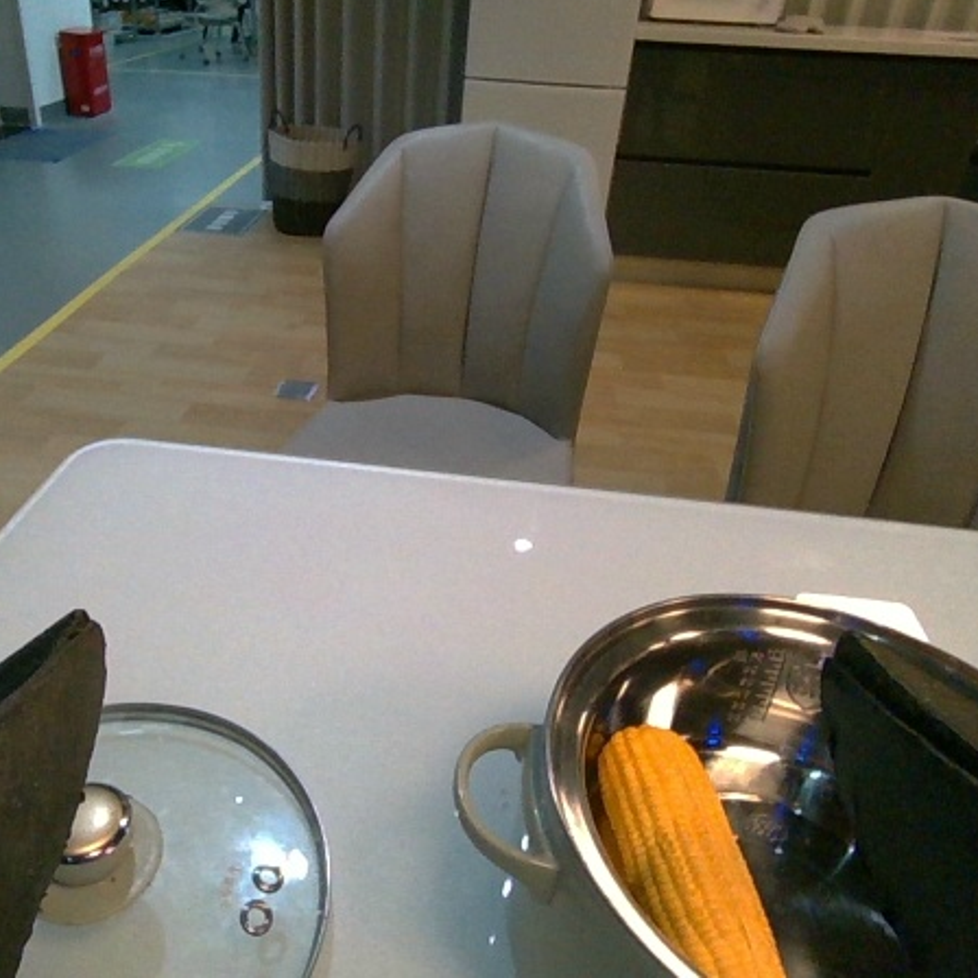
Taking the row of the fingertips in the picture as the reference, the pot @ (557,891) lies below it.
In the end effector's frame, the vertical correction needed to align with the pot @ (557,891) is 24.5 cm down.
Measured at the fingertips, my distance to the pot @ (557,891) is 28.6 cm.
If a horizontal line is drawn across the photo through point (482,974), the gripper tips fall above it.
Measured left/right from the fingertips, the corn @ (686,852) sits 11.8 cm right.
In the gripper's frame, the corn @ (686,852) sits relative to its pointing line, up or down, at 24.7 cm down.
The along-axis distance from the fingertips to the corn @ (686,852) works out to 15.3 cm.
